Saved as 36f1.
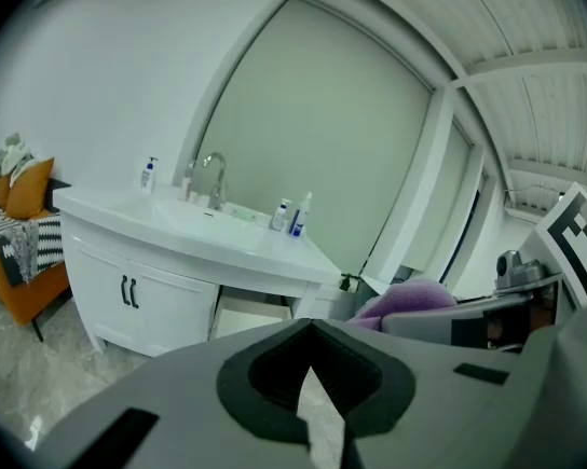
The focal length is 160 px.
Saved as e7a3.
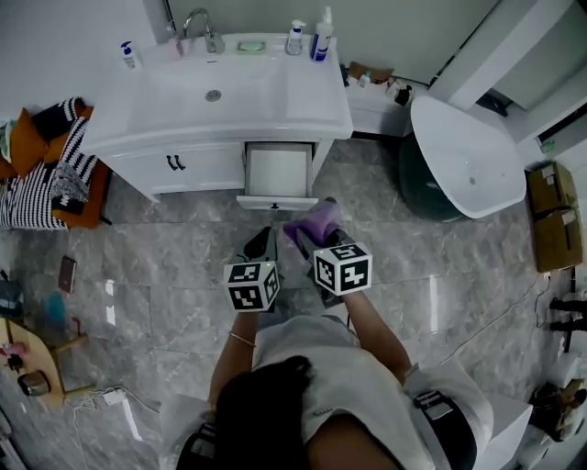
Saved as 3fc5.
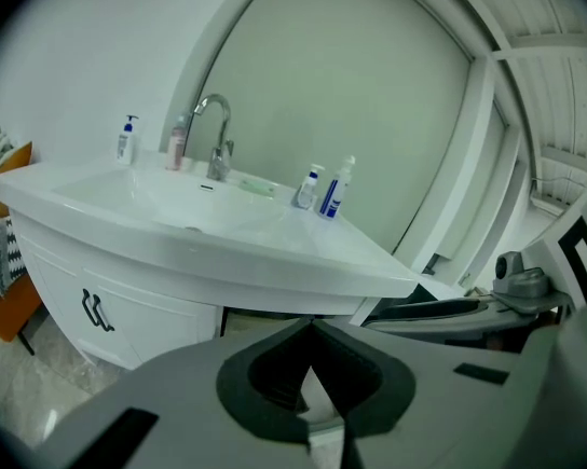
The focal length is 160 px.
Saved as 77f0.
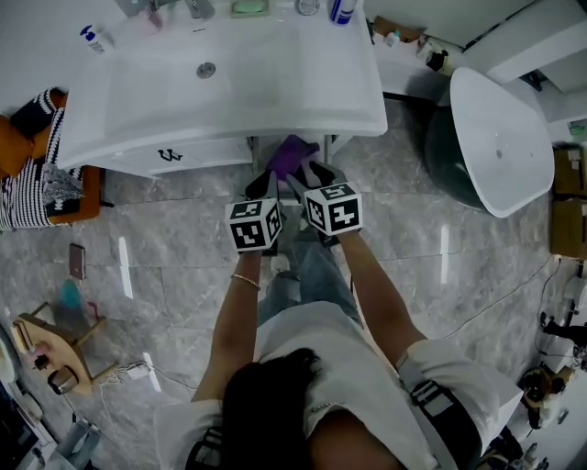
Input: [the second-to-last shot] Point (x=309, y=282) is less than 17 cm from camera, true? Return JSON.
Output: {"estimate": false}
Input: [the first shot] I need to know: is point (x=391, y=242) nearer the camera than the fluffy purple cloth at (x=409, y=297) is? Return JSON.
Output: {"estimate": false}
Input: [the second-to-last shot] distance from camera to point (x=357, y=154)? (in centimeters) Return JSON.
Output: {"estimate_cm": 80.6}
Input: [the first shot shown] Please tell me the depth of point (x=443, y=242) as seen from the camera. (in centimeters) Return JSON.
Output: {"estimate_cm": 152.6}
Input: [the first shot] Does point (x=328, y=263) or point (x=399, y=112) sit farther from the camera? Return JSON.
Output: {"estimate": "point (x=399, y=112)"}
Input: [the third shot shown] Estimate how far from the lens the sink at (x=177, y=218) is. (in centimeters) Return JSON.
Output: {"estimate_cm": 45.3}
